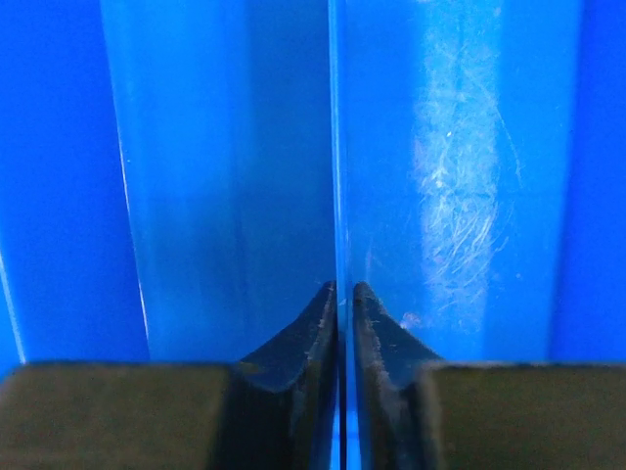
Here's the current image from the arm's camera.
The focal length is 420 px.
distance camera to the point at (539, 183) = 147mm.
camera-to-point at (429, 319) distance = 164mm.
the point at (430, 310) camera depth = 163mm.
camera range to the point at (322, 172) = 156mm.
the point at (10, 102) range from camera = 140mm.
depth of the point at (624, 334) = 126mm.
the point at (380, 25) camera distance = 143mm.
